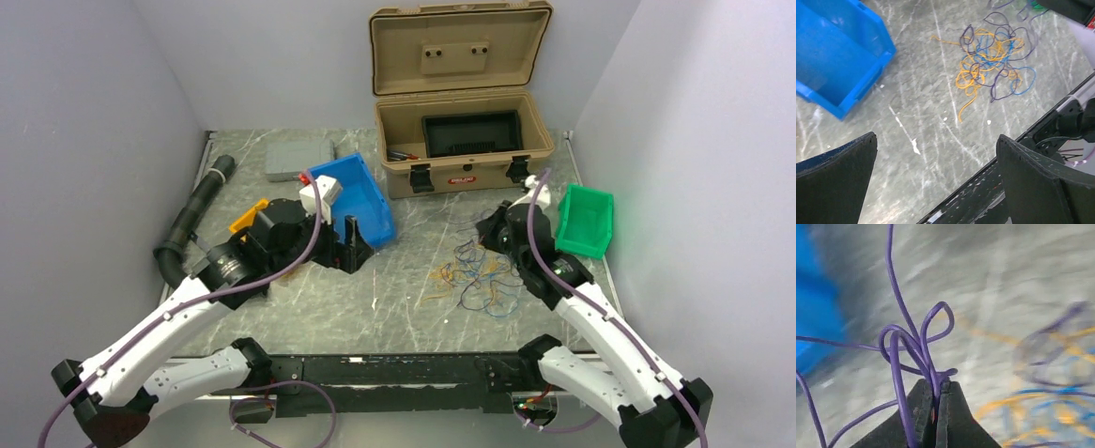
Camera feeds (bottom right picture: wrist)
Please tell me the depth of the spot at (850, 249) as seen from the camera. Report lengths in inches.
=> 17.2 in
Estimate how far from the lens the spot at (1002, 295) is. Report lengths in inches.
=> 13.9 in
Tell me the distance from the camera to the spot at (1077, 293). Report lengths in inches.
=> 12.8 in
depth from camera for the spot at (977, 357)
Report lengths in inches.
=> 14.0 in
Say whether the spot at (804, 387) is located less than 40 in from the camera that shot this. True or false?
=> true
